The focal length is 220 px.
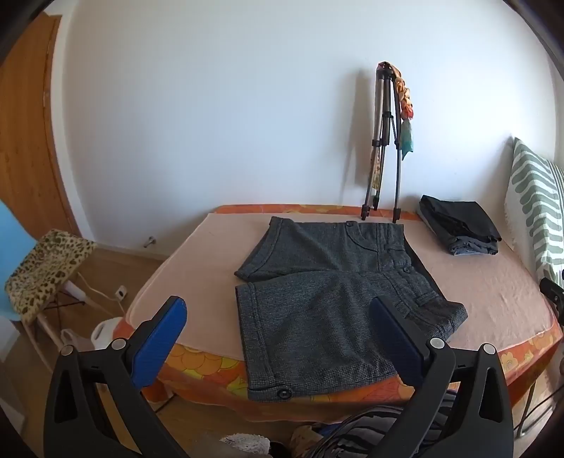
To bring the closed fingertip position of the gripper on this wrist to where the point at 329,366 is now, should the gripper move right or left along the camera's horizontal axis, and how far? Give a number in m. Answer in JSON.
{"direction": "right", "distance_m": 0.069}

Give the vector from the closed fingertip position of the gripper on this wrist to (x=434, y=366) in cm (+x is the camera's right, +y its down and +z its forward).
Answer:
(5.2, 0.9, -8.2)

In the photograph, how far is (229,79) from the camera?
0.576 meters

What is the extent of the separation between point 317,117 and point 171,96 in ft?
1.819

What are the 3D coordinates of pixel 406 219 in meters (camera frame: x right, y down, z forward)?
(0.430, -0.053, 0.641)

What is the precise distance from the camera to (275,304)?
350 millimetres

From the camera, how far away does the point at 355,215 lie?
67.3 cm

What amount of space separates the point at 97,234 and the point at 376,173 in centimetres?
174.1

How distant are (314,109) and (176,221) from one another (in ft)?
2.519

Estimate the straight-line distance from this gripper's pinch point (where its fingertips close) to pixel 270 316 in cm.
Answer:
23.0

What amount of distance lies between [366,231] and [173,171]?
0.767 meters

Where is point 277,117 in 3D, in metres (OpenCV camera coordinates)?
(-0.005, -0.378, 0.628)

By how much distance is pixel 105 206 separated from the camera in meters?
1.014

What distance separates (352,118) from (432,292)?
0.542m

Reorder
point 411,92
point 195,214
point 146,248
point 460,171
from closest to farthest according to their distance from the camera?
point 411,92 < point 460,171 < point 195,214 < point 146,248

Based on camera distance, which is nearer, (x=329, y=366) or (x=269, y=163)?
(x=329, y=366)

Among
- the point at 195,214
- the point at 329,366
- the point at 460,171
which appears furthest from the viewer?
the point at 195,214

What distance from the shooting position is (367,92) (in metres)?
0.522

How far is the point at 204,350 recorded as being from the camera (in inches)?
11.75

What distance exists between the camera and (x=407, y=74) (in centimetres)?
45.4

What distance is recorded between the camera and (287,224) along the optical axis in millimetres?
582

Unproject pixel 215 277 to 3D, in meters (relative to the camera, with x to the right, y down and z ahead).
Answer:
(-0.140, 0.094, 0.462)

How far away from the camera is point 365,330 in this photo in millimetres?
297

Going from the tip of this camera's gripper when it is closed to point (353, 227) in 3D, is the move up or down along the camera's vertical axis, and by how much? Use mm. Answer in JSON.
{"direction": "up", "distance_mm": 56}

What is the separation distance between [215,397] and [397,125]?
0.761 m

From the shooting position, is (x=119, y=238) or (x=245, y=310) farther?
(x=119, y=238)

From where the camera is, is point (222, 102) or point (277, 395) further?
point (222, 102)
